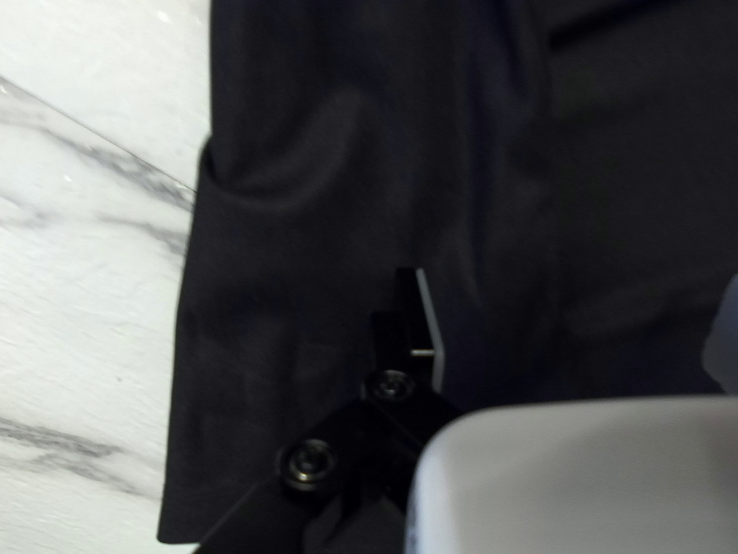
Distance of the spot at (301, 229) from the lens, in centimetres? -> 18.2 centimetres.
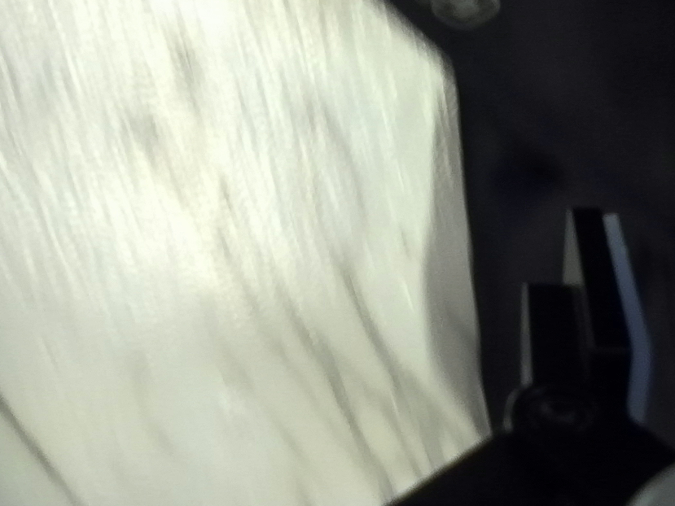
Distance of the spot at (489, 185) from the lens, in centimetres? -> 22.9 centimetres.
